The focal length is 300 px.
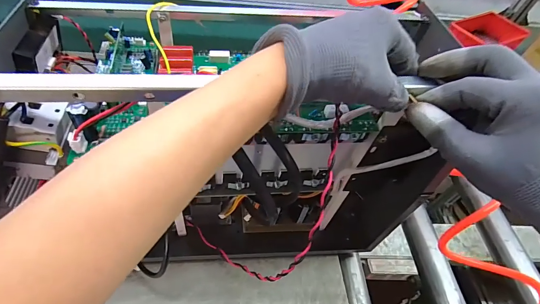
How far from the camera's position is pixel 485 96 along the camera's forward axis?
0.224 m

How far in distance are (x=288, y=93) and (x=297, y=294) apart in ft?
1.109

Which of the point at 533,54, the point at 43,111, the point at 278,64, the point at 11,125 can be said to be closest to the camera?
the point at 278,64

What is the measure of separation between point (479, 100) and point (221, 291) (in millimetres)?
371

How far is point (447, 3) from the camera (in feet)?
3.823

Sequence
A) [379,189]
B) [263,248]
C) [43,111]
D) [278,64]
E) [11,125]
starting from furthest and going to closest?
[263,248] > [379,189] > [43,111] > [11,125] > [278,64]

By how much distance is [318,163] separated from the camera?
59.0 cm

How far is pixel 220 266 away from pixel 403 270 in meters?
0.478

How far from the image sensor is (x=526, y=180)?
0.702 ft

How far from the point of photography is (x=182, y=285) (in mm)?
416

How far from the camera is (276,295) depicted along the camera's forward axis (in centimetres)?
42.5

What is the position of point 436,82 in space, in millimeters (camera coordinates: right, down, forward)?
(143, -60, 277)

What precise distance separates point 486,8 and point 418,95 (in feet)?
3.743

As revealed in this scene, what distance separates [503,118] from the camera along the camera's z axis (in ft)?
0.722

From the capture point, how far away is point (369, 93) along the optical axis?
21.9 cm

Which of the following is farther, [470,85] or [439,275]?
[439,275]

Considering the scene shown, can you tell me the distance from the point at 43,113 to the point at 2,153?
0.147 ft

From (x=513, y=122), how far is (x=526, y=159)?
2.5 centimetres

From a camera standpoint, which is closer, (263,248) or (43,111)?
(43,111)

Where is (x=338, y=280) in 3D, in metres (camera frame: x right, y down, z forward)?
(0.099, 0.190, 0.454)

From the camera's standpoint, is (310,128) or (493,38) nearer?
(310,128)

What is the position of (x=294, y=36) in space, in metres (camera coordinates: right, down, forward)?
(0.015, -0.073, 0.196)

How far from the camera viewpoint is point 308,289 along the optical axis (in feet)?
1.445
